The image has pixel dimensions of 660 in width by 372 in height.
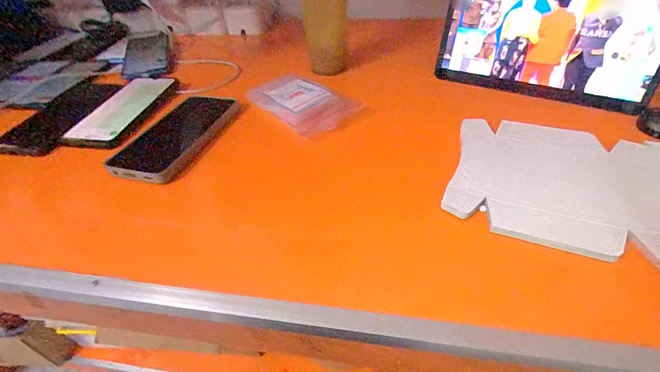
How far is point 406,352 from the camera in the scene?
892mm

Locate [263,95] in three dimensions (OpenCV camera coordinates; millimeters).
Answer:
(-87, -120, 454)

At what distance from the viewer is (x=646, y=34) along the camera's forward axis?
1.236ft

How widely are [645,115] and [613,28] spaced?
0.349 ft

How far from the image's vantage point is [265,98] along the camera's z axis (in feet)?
1.485

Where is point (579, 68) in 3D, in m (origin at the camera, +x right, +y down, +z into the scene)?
(0.302, -0.142, 0.416)

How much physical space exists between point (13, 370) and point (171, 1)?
1.094 m

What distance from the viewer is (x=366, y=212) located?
598 millimetres

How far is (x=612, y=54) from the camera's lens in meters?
0.396

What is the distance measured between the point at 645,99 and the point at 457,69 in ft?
0.700

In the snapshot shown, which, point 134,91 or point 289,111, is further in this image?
point 134,91

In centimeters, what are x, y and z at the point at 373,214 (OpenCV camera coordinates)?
(7.6, 4.9, 59.9)

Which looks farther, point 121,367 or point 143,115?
point 121,367

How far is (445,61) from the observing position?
490 millimetres

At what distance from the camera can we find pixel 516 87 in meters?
0.464

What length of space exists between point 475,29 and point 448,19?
0.125 feet

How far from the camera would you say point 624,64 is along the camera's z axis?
394 millimetres

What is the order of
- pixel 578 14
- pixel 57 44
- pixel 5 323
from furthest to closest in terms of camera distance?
pixel 5 323
pixel 57 44
pixel 578 14

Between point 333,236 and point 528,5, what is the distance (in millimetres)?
436

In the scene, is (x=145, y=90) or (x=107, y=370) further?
(x=107, y=370)

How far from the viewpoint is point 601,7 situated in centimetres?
38.5

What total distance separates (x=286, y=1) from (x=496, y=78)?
0.503 metres

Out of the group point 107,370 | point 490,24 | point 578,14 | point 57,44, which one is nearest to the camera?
point 578,14
